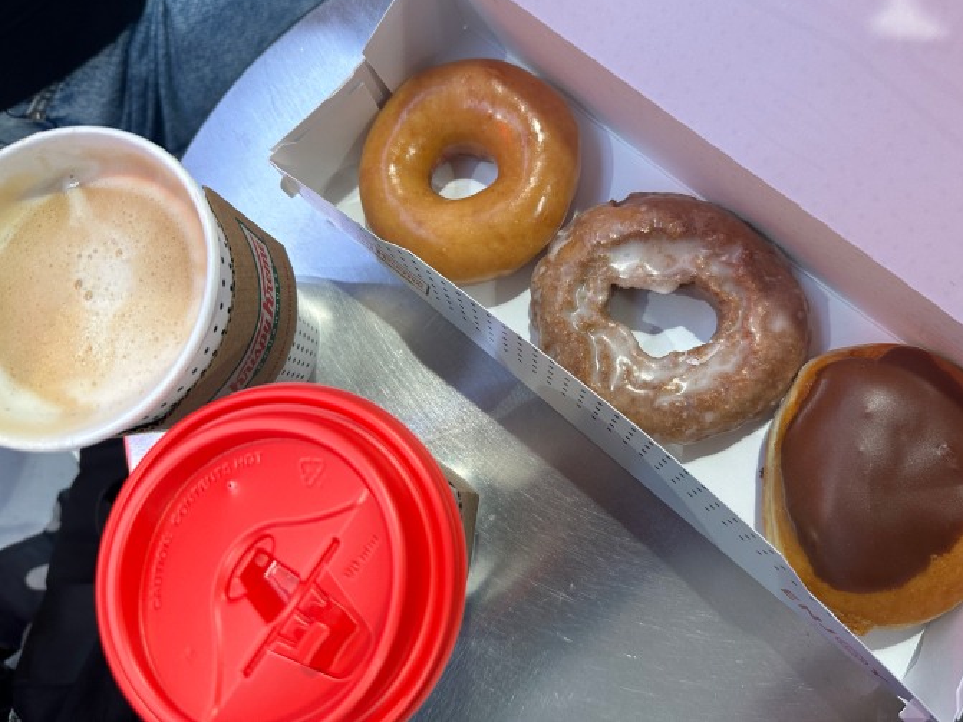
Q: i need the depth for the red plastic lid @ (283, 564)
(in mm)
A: Around 302 millimetres.
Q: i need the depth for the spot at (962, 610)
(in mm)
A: Around 371 millimetres.
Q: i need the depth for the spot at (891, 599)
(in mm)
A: Around 362 millimetres.
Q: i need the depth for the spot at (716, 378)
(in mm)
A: Around 384 millimetres.
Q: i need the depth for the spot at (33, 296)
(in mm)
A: Around 341 millimetres.
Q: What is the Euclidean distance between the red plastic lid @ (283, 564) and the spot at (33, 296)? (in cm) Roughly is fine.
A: ~11 centimetres
